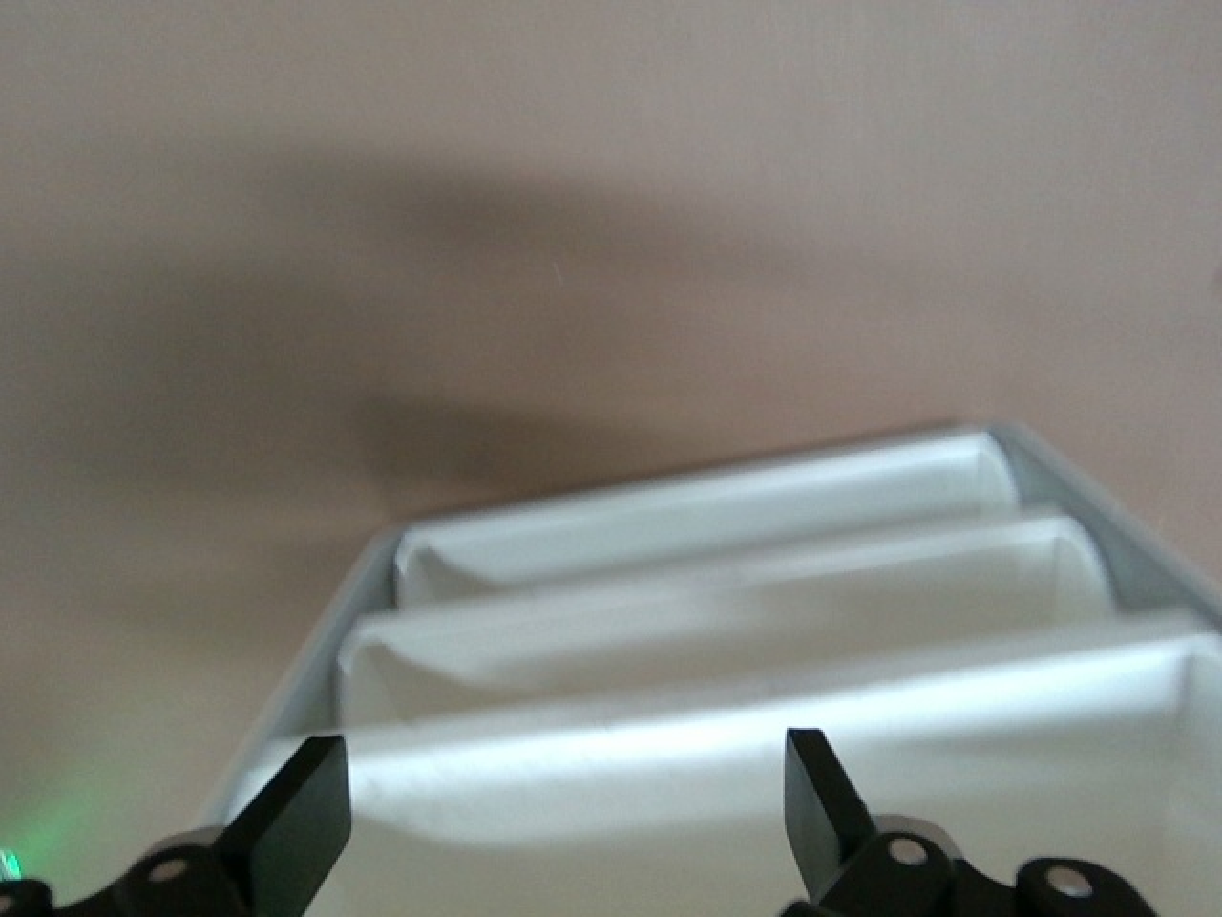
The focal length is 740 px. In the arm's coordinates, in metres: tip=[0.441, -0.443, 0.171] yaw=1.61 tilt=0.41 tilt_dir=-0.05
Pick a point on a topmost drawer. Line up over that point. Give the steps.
Topmost drawer: pixel (764, 774)
Going straight down, the gripper lands at: (606, 416)
Gap right in the image ≈ 0.048 m
Gap up in the image ≈ -0.031 m
Image right, in the arm's axes = (cos(yaw), sin(yaw)) = (cos(1.61), sin(1.61)) = (-0.039, 0.999)
Image up, in the arm's axes = (-sin(yaw), cos(yaw)) = (-0.999, -0.039)
Move = gap right × image right + gap up × image up = 0.048 × (-0.039, 0.999) + (-0.031) × (-0.999, -0.039) = (0.029, 0.049) m
Goal = tip + move = (0.441, -0.443) + (0.029, 0.049) = (0.470, -0.394) m
Length of the move = √(0.029² + 0.049²) = 0.057 m
Lined up already (within 0.02 m)? 0.057 ≥ 0.02, so no
